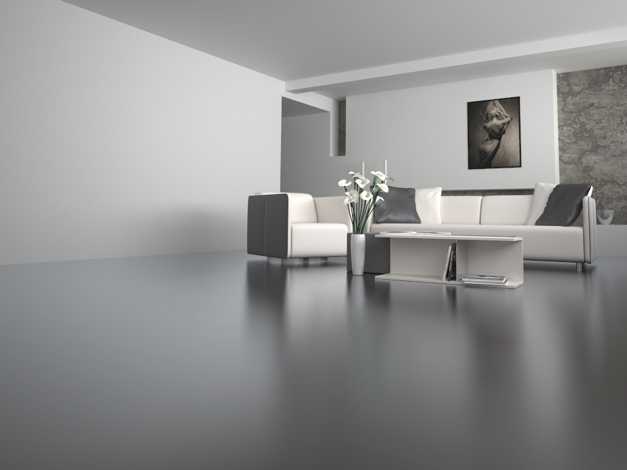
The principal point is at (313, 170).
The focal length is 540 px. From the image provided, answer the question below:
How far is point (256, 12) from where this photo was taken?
546cm

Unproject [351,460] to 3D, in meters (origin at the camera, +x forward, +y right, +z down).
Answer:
(0.96, 0.07, 0.52)

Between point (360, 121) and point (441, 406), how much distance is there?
25.8ft

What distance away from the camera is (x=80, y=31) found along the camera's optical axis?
211 inches

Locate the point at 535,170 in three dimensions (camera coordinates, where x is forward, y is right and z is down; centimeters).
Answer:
(739, 304, 0)

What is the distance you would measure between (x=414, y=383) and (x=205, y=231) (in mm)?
5520

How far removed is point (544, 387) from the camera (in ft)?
4.59

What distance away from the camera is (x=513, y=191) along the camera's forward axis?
25.6ft

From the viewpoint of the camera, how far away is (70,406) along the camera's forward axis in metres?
1.22

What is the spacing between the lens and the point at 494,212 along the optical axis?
5853 mm

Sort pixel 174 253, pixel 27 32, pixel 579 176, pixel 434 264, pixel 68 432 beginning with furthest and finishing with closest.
pixel 579 176 → pixel 174 253 → pixel 27 32 → pixel 434 264 → pixel 68 432

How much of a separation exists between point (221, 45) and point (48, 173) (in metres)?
2.54

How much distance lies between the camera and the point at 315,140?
9438mm

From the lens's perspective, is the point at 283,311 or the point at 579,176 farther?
the point at 579,176

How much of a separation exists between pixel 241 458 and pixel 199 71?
6153 mm

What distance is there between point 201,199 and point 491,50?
157 inches

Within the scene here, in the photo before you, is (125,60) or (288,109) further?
(288,109)

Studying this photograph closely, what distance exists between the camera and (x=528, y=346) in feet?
6.07

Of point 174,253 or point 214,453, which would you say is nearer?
point 214,453

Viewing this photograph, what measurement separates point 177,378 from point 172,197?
501 cm

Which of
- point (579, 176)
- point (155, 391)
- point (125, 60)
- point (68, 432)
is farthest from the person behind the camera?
point (579, 176)

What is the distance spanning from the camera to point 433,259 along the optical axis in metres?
3.98

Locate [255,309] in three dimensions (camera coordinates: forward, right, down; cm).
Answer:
(254, -27, 66)
